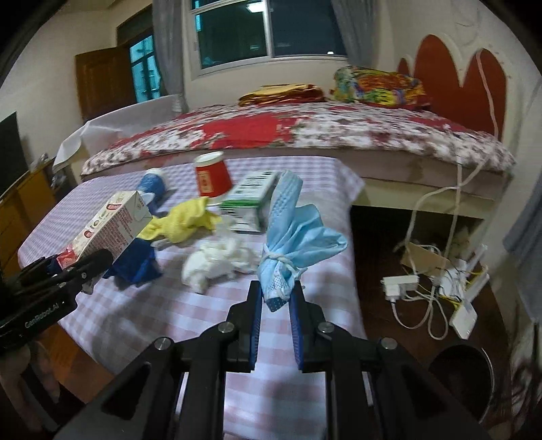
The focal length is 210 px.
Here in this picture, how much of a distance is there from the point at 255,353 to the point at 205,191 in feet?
1.031

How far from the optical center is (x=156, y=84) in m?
2.009

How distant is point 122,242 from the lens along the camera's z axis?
0.525ft

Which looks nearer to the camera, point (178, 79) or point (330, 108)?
point (330, 108)

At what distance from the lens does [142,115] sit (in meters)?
1.165

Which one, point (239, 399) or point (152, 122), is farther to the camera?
point (152, 122)

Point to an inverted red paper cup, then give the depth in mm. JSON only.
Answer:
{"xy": [212, 178], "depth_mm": 329}

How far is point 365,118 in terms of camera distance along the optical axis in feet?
1.721

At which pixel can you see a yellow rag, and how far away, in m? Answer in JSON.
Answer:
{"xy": [183, 220], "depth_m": 0.261}

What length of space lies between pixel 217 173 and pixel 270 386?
1.022 ft

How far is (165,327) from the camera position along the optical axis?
17.8 centimetres

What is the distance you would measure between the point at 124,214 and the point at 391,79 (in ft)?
4.852

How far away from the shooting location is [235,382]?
0.134 m

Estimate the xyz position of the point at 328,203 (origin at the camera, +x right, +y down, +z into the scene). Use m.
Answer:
(0.086, -0.047, 0.315)

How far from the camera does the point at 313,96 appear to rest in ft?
3.075

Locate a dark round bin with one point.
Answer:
(460,372)

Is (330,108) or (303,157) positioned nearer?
(303,157)

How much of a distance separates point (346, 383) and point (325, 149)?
0.536 m

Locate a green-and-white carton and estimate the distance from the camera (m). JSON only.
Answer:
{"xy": [250, 200], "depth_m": 0.262}

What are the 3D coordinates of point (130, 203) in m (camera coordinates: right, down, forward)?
(-0.136, -0.029, 0.163)

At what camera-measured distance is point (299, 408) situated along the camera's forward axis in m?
0.113

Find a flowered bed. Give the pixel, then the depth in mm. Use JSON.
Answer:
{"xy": [305, 132], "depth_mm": 499}
